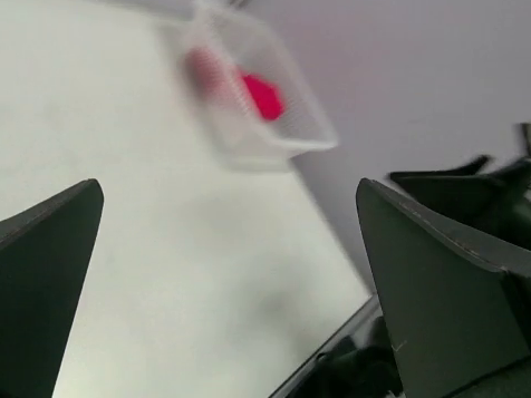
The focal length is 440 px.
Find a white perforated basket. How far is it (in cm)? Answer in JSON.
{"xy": [233, 40], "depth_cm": 100.3}
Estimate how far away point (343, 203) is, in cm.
93.7
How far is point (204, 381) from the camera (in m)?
0.508
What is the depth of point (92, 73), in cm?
70.4
